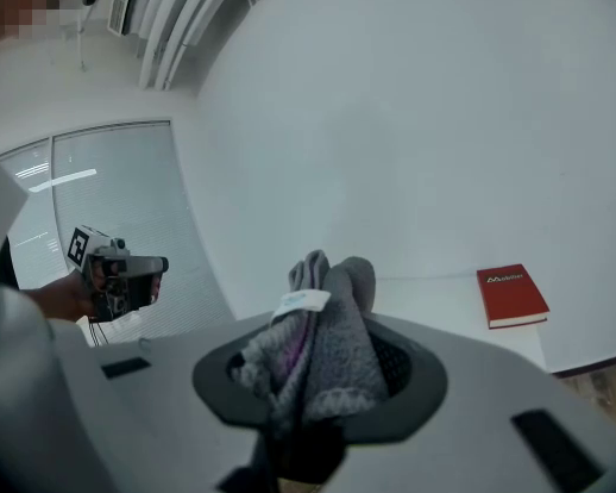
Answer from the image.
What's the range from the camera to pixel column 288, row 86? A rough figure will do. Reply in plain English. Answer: Depth: 67cm.
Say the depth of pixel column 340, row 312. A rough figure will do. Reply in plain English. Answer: Maybe 7cm.
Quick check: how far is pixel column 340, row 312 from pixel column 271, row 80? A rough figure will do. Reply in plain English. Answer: 112cm
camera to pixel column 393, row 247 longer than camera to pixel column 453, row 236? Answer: yes
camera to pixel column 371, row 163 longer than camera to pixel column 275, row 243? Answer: no
